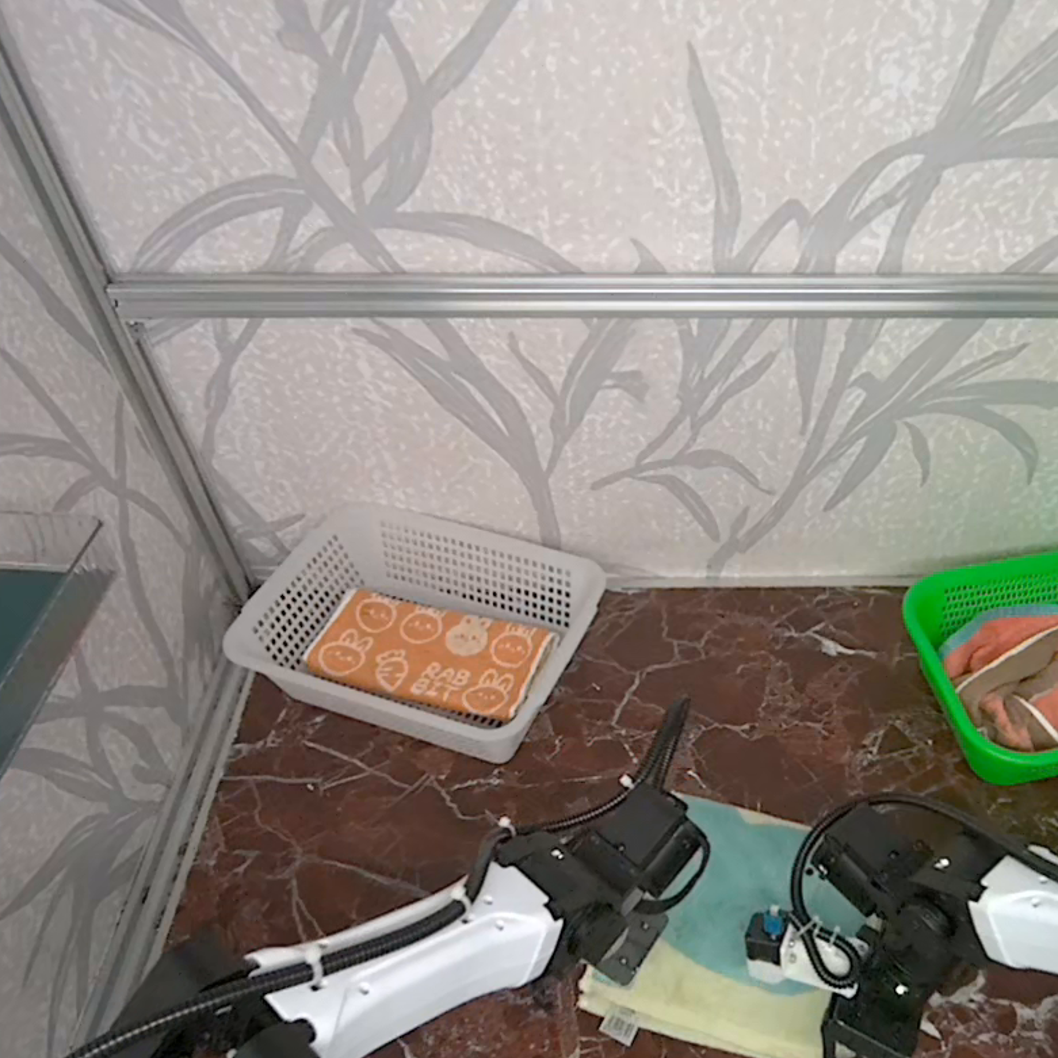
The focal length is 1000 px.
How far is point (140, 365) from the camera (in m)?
1.000
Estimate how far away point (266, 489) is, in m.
1.168
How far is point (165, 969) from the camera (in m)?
0.460
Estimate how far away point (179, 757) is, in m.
1.135
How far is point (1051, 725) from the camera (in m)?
1.071
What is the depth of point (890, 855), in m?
0.718
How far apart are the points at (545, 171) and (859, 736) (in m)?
0.647
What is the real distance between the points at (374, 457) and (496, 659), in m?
0.271
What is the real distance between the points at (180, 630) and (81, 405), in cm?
28.1
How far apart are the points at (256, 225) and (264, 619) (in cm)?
39.7
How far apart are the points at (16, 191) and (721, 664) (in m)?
0.804
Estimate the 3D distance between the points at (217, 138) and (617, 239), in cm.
35.8
